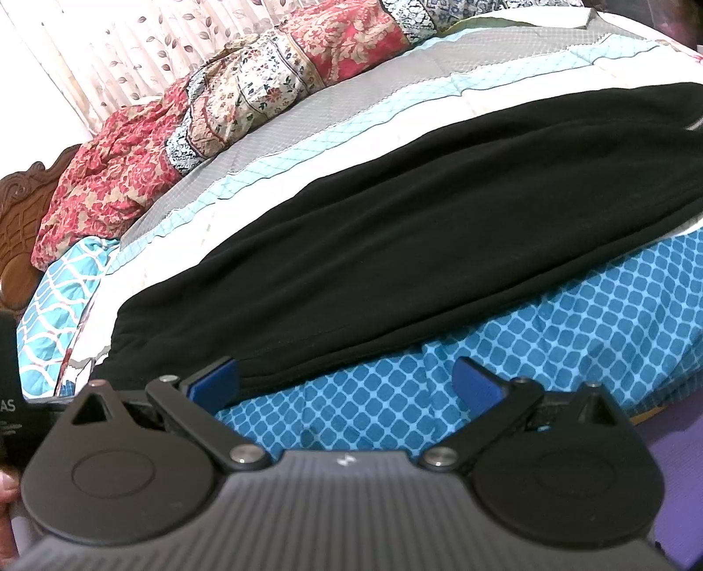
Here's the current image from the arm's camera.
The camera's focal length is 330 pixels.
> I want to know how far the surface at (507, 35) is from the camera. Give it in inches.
18.0 in
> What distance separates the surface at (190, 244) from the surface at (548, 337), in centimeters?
51.6 cm
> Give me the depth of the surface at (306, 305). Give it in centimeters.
27.3 cm
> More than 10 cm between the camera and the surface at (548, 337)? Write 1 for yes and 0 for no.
1
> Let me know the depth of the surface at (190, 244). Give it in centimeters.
50.0 cm
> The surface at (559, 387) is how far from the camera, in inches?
5.9 in
